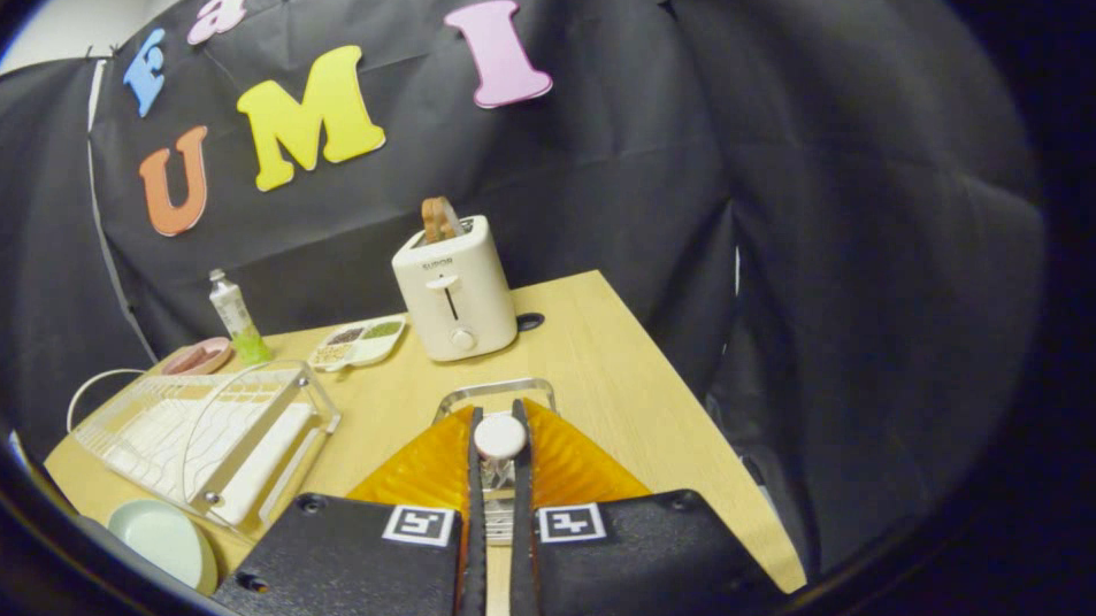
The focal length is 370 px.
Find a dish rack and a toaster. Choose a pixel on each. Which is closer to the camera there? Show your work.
Dish rack: pixel (247, 439), depth: about 21.9 cm
Toaster: pixel (447, 272), depth: about 40.6 cm
Compare the depths: 21.9 < 40.6
Closer: dish rack
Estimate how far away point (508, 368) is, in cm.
40.8
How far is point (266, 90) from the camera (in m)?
0.635
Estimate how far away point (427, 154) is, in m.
0.694
